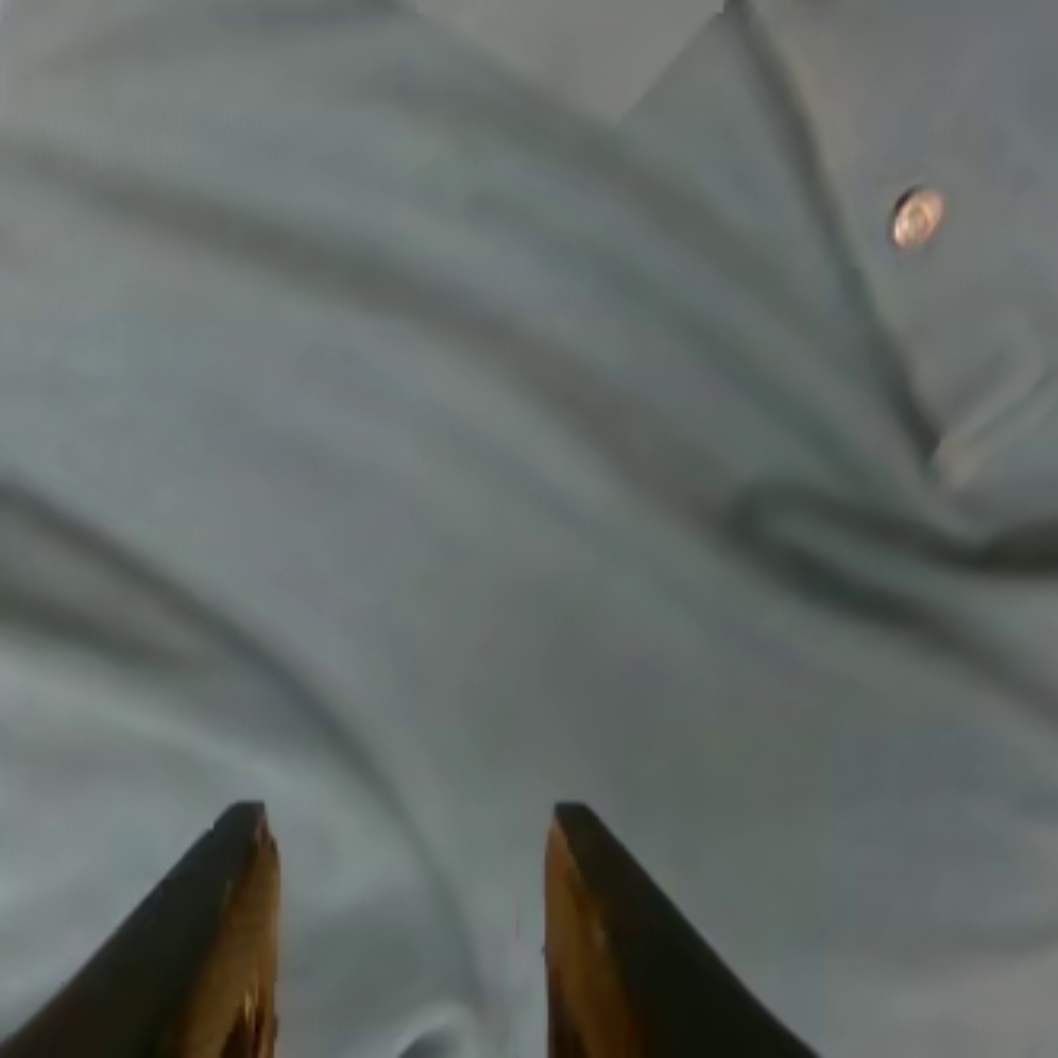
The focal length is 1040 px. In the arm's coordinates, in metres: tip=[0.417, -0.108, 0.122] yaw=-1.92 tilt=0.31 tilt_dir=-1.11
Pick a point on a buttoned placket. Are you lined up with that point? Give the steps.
Buttoned placket: pixel (916, 221)
Where the gripper would land: (282, 498)
Gap right in the picture ≈ 0.145 m
Gap up in the picture ≈ 0.060 m
Picture right, in the arm's axes = (cos(yaw), sin(yaw)) = (cos(-1.92), sin(-1.92)) = (-0.342, -0.940)
Picture up, in the arm's axes = (-sin(yaw), cos(yaw)) = (0.940, -0.342)
Move = gap right × picture right + gap up × picture up = 0.145 × (-0.342, -0.940) + 0.060 × (0.940, -0.342) = (0.007, -0.157) m
New position = tip + move = (0.417, -0.108) + (0.007, -0.157) = (0.424, -0.265) m
Distance to move = √(0.007² + (-0.157)²) = 0.157 m
Lined up (within 0.02 m)? 0.157 ≥ 0.02, so no
